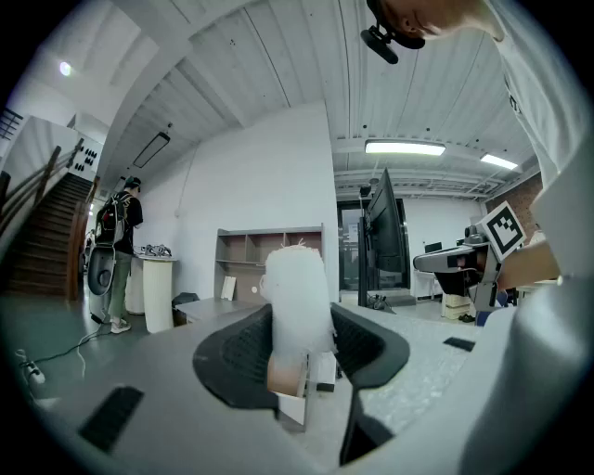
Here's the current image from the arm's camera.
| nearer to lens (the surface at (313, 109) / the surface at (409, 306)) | the surface at (313, 109) |
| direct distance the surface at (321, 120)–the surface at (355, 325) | 1.73 m |
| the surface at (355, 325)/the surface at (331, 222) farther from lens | the surface at (331, 222) |
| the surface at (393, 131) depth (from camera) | 1.61 m |
